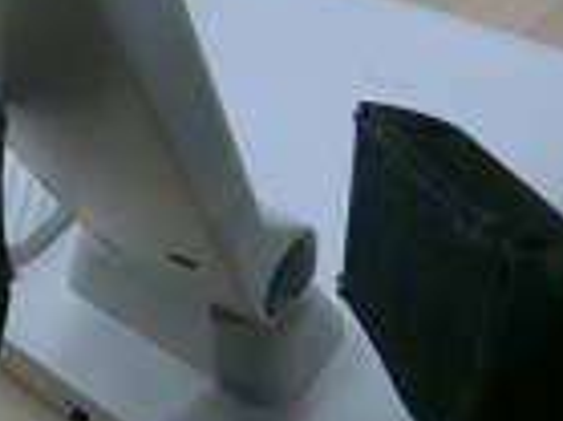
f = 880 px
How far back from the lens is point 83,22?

2.8 in.

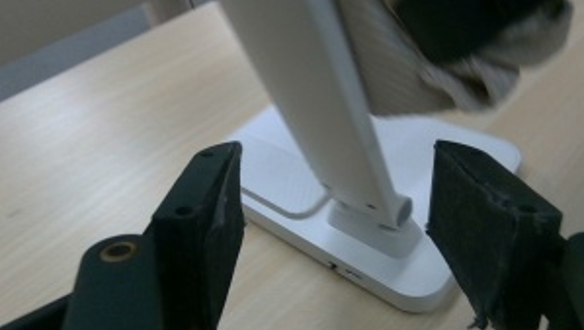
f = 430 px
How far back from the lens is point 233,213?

3.6 in.

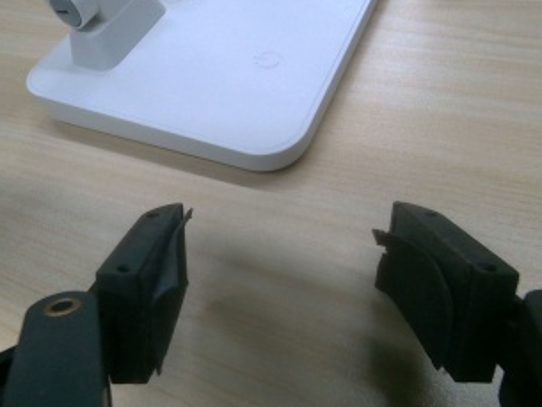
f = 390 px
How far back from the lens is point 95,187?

5.6 in.

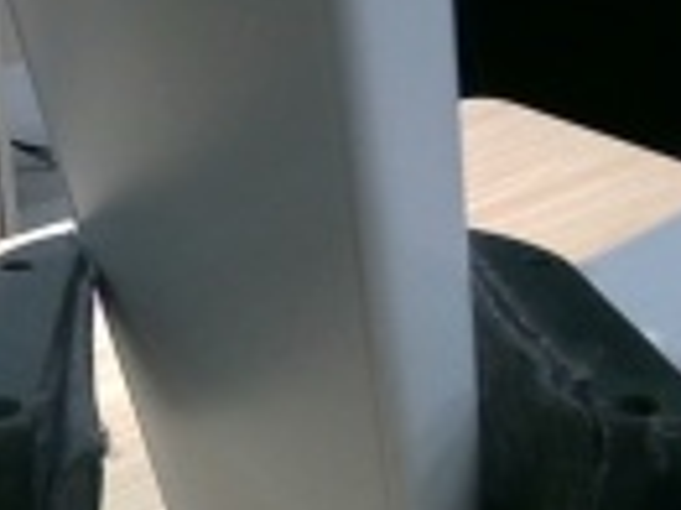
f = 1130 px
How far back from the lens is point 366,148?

2.6 in.

